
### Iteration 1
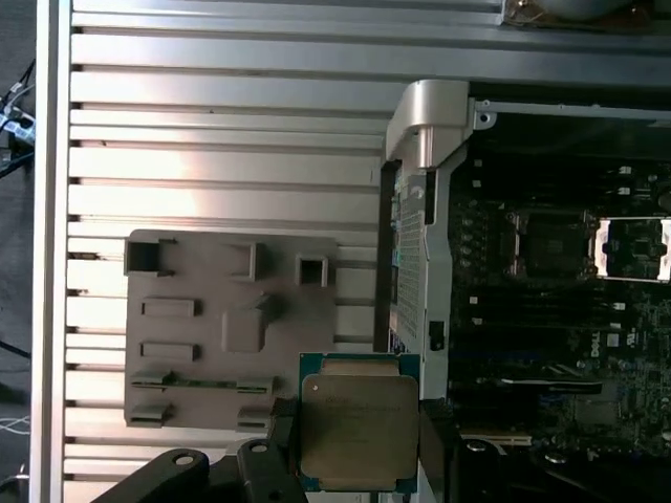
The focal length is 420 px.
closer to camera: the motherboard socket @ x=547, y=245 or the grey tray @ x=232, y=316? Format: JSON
{"result": "grey tray"}
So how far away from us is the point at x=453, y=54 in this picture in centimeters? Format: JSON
{"result_cm": 43.7}
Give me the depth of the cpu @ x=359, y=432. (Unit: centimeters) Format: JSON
{"result_cm": 14.4}

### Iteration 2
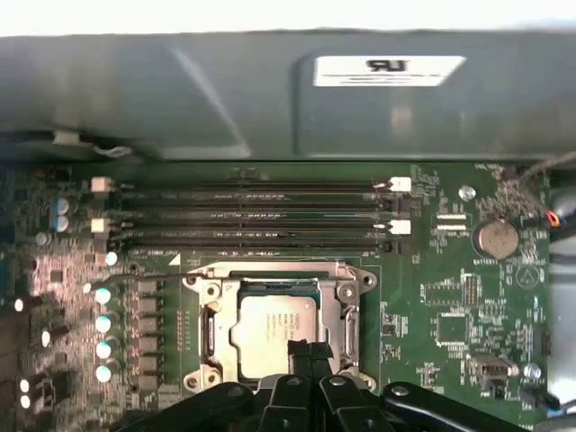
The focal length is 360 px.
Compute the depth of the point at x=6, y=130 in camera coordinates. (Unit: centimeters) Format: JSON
{"result_cm": 13.8}
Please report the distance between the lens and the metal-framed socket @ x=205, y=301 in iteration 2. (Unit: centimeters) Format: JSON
{"result_cm": 18.9}
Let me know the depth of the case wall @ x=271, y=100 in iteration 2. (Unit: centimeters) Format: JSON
{"result_cm": 10.1}
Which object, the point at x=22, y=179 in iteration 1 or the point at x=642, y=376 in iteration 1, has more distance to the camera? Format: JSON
{"result": "point at x=22, y=179 in iteration 1"}
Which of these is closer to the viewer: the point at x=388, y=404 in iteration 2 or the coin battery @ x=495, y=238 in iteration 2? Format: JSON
{"result": "point at x=388, y=404 in iteration 2"}
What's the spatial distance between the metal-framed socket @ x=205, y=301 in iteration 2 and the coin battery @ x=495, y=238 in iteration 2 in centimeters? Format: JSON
{"result_cm": 15.6}
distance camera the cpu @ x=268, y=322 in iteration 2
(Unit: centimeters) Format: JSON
{"result_cm": 18.6}
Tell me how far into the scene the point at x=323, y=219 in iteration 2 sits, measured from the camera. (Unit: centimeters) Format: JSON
{"result_cm": 19.0}
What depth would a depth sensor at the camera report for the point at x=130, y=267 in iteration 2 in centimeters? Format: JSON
{"result_cm": 19.6}
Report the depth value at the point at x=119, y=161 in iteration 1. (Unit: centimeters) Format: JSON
{"result_cm": 43.6}
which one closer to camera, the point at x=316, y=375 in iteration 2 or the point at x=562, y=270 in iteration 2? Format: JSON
{"result": "point at x=316, y=375 in iteration 2"}
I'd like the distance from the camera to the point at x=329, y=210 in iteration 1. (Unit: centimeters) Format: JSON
{"result_cm": 43.9}
